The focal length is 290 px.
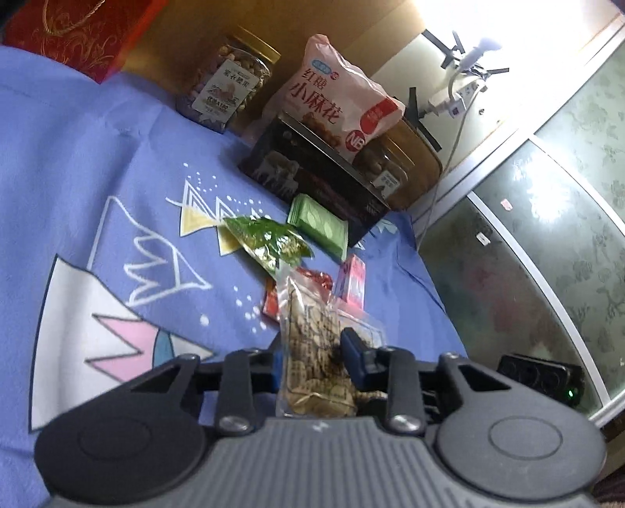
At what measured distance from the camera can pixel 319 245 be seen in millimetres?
356

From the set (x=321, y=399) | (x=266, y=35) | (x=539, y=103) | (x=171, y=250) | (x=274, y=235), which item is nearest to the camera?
(x=321, y=399)

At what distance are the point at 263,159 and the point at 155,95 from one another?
0.19 meters

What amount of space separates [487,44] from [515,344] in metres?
0.66

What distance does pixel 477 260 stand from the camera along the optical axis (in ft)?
2.22

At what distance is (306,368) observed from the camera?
0.455 feet

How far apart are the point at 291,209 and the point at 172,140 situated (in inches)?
6.53

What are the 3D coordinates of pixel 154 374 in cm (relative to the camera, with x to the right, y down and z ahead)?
(-5.3, 3.5, 7.8)

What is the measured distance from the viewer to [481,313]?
64.1 centimetres

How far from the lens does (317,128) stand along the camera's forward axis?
456mm

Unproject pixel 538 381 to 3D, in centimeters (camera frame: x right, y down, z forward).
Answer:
(18.0, 9.4, 17.6)

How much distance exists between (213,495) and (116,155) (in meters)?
0.24

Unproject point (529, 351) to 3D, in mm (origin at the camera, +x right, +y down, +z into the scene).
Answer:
(490, 196, 528)

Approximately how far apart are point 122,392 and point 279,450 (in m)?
0.05

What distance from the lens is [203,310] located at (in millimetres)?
167

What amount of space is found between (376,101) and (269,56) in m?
0.22

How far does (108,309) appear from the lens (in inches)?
4.65

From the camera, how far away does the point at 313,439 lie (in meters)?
0.06

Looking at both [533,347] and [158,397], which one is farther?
[533,347]

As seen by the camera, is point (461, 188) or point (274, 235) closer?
point (274, 235)

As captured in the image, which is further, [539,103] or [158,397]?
[539,103]

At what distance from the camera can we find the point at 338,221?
383mm

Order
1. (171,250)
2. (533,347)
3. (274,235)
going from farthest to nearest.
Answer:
(533,347) → (274,235) → (171,250)
